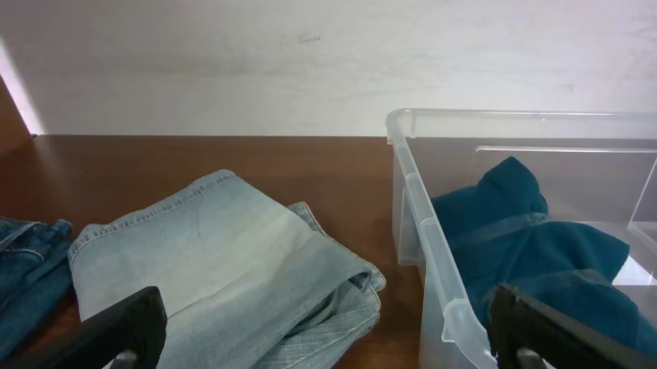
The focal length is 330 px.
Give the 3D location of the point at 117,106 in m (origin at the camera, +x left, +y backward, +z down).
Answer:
(0.378, -0.588, -0.141)

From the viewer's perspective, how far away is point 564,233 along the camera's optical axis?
25.3 centimetres

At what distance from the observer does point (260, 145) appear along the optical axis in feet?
1.894

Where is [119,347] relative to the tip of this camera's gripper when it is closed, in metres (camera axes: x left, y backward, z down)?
(0.047, 0.020, 0.003)

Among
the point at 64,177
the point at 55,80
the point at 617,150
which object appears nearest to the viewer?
the point at 617,150

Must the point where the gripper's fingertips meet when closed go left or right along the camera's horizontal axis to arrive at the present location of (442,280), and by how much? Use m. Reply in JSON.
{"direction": "right", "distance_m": 0.056}

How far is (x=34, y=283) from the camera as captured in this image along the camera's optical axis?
0.279 meters

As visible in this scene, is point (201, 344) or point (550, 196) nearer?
point (201, 344)

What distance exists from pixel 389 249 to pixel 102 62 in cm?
55.7

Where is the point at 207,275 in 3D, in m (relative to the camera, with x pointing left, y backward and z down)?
(0.108, -0.293, 0.079)

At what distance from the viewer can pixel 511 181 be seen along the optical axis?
30.4cm

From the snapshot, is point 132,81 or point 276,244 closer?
point 276,244

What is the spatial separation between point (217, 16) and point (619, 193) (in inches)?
23.39

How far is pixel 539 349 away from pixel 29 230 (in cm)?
38.7

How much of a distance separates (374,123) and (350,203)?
226mm

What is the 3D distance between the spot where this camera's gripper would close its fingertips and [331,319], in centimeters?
14.5

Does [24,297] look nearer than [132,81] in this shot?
Yes

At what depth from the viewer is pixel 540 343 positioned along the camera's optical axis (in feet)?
0.241

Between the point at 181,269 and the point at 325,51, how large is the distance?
40.4 cm

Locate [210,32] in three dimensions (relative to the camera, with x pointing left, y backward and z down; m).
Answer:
(0.190, -0.529, -0.245)

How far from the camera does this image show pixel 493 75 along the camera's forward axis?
56.2 centimetres

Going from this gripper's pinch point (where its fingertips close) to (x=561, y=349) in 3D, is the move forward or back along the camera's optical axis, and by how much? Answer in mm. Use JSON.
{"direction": "back", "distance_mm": 28}

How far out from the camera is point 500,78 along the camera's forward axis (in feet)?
1.852

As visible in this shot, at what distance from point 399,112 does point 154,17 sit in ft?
1.432

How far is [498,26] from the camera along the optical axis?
1.720 feet

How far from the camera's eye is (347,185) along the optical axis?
469mm

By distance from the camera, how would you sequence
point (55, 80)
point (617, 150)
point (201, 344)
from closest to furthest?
point (201, 344)
point (617, 150)
point (55, 80)
